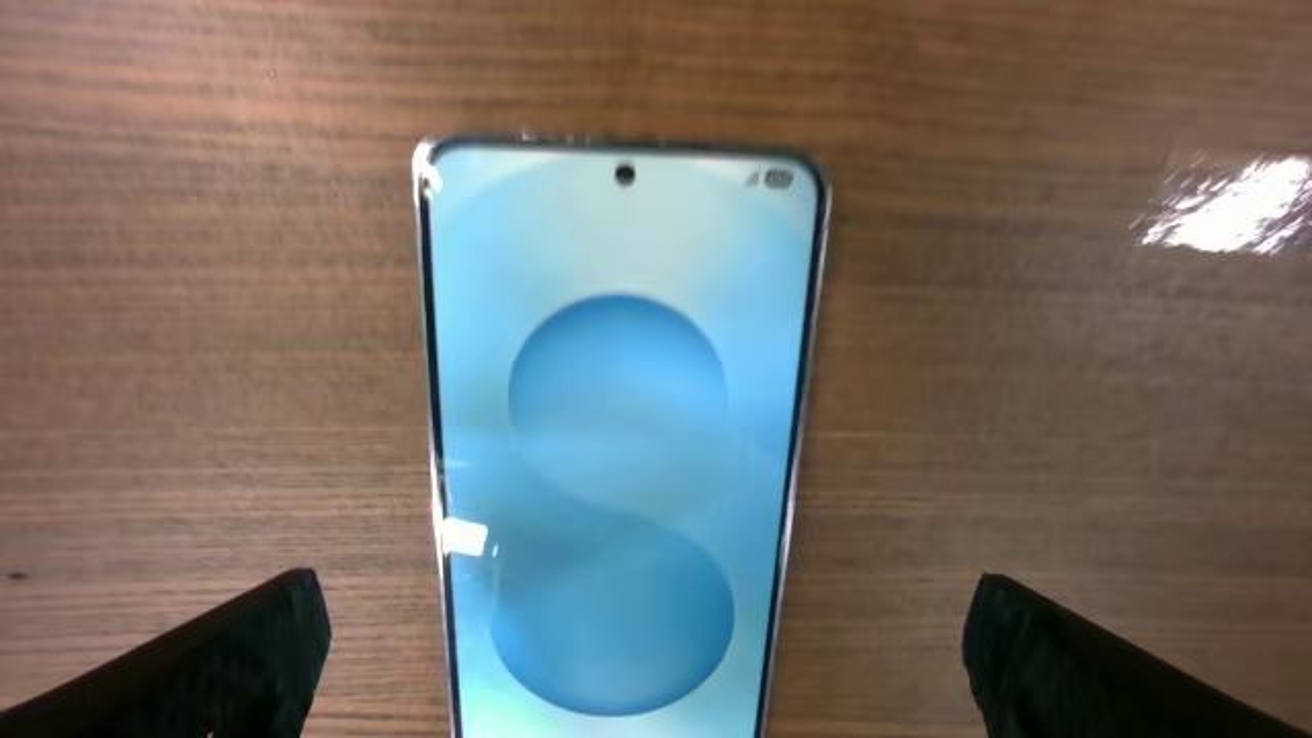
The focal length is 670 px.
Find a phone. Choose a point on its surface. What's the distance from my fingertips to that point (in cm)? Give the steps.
Where the fingertips would meet: at (650, 606), depth: about 9.5 cm
Phone: at (622, 257), depth: about 12.5 cm
Ahead = object depth - fingertip depth = 12.5 - 9.5 = 3.0 cm
Right of the fingertips: about -0.6 cm
Down from the fingertips: about -5.5 cm
Total distance = sqrt(ahead^2 + right^2 + down^2) = sqrt(3.0^2 + (-0.6)^2 + (-5.5)^2) = 6.3 cm
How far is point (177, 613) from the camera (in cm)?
14.3
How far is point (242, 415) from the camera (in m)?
0.13
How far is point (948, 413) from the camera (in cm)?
14.0
